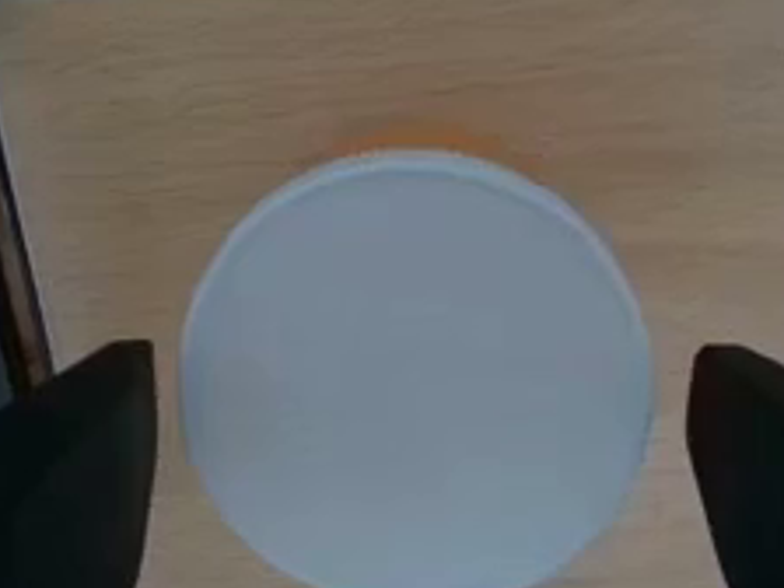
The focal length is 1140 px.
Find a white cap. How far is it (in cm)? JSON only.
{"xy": [418, 327], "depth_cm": 9.7}
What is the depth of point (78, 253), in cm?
17.5
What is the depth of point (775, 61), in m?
0.161
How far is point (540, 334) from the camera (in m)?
0.097
